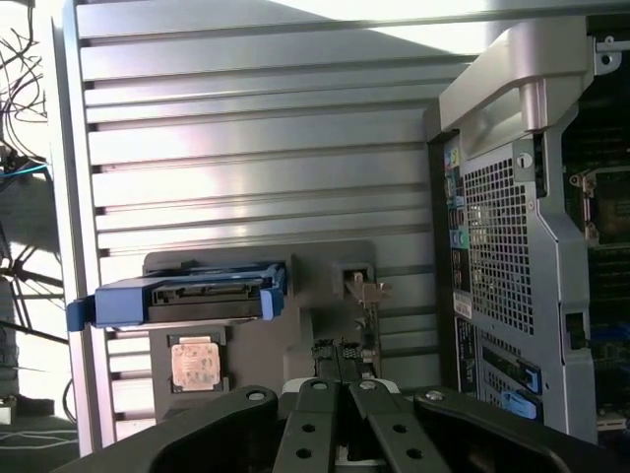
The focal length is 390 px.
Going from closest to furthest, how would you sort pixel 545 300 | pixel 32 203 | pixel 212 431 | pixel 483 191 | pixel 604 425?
1. pixel 212 431
2. pixel 545 300
3. pixel 483 191
4. pixel 604 425
5. pixel 32 203

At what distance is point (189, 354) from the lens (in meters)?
0.35

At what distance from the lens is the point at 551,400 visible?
219 mm

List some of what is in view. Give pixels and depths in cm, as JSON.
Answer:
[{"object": "gpu", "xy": [370, 294], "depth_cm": 24.8}]

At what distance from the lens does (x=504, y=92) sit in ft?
0.74

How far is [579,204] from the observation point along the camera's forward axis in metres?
0.35

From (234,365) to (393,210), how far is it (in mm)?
211

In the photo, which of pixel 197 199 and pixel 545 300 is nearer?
pixel 545 300

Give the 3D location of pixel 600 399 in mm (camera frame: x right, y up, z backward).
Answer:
(269, -148, -359)

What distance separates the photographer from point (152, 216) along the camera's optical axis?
1.218 feet

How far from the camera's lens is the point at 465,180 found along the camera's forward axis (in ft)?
1.03

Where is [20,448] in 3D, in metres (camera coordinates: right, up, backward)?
(-0.924, -0.652, -1.208)

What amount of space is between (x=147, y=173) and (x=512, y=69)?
0.31m

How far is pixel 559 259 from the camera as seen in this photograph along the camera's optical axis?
20.6 centimetres

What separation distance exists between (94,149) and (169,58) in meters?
0.11

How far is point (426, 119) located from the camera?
35.4 centimetres

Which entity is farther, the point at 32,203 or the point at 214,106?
the point at 32,203

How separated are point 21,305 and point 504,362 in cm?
138.8
